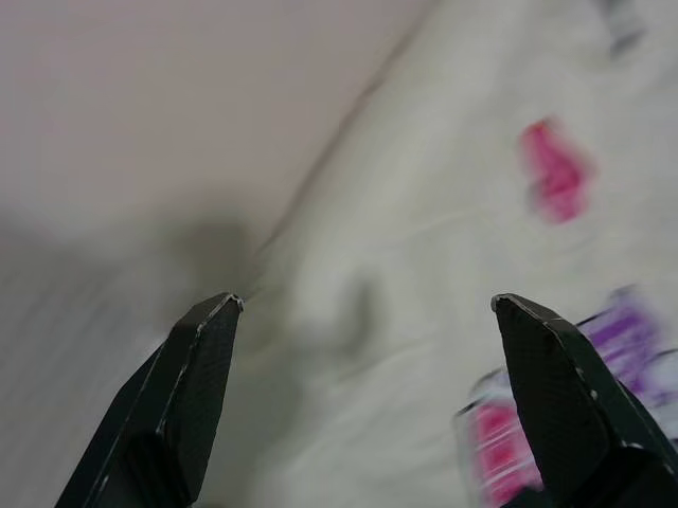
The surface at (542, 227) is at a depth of 12 inches.
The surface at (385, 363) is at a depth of 10 inches.
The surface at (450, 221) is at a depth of 11 inches.
